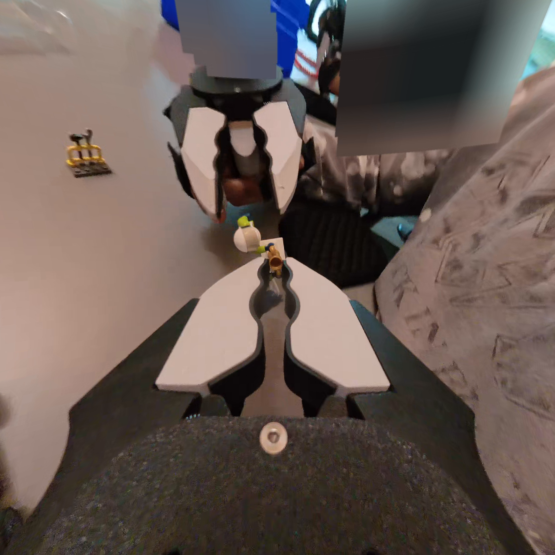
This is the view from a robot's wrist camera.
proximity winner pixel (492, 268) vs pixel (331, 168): Pixel (492, 268)
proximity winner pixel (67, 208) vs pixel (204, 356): Pixel (204, 356)
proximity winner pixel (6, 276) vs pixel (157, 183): Pixel (6, 276)
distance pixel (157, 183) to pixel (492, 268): 344mm
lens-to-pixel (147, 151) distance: 278mm
